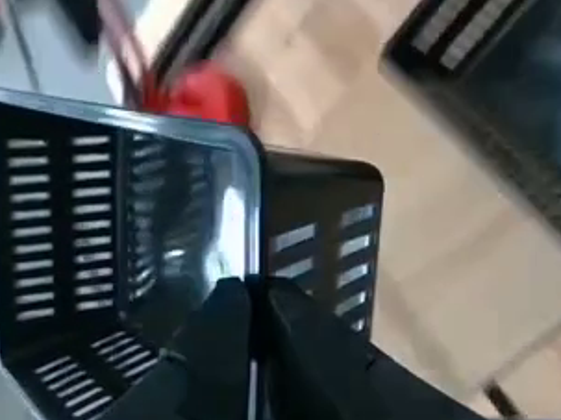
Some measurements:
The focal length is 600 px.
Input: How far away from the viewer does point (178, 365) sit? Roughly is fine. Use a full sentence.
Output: The distance between the lens and point (178, 365) is 7 cm.
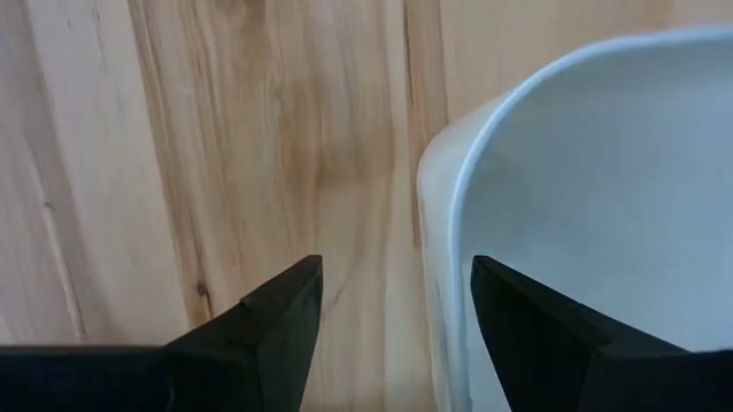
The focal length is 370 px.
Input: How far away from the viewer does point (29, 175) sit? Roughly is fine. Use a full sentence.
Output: The distance between the lens and point (29, 175) is 13 cm.
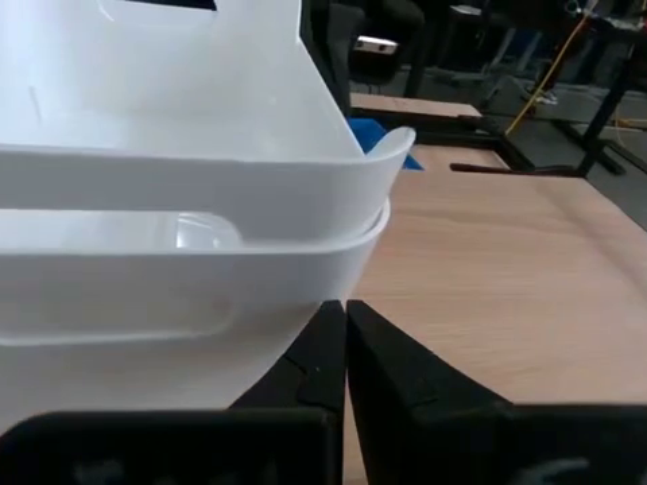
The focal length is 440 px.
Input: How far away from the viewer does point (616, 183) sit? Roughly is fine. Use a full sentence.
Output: The distance between the lens and point (616, 183) is 299 cm.
